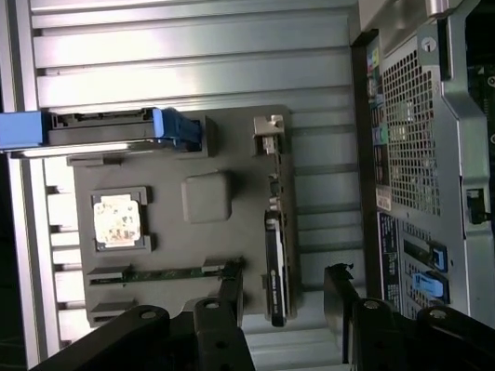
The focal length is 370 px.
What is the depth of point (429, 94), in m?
0.231
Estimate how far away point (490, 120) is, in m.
0.350
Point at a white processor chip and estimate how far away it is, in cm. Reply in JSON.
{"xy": [117, 222], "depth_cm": 34.7}
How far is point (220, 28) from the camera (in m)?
0.365
